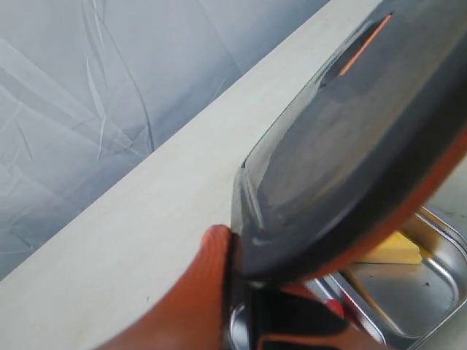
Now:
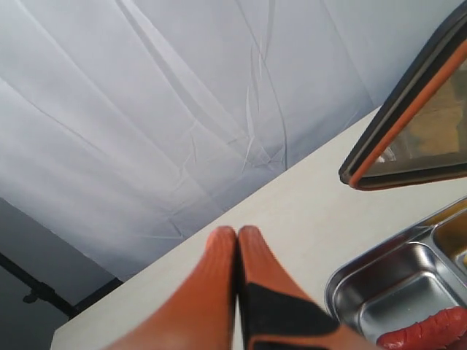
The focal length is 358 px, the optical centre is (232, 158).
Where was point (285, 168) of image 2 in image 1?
[152, 150]
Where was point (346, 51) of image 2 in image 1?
[203, 10]
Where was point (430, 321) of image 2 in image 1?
hidden
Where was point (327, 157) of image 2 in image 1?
[194, 136]
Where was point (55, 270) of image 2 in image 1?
out of view
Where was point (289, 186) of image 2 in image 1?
[154, 173]
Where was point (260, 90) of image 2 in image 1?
[104, 59]
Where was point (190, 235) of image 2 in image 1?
[43, 244]
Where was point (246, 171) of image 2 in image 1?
[104, 160]
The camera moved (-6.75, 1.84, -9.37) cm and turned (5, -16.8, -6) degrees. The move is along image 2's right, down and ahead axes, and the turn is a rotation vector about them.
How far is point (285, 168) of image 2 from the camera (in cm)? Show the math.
Same point in image 1: (152, 150)
Lens distortion: small
Without the rotation = (152, 150) rotated by (-5, 16.8, 6) degrees = (258, 179)
Shift in x = 258 - 285 = -27 px
Pixels from centre = 258 - 232 = 26 px
Depth = (focal length * move right - pixels from centre * move ahead) / shift = (358 * (-6.75) - 26 * (-9.37)) / (-27) = (-2416.5 - (-243.62)) / (-27) = -2172.88 / (-27) = 80.5 cm
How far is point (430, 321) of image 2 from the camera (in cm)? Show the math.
Same point in image 1: hidden, so can't triangulate
Depth: about 36.2 cm
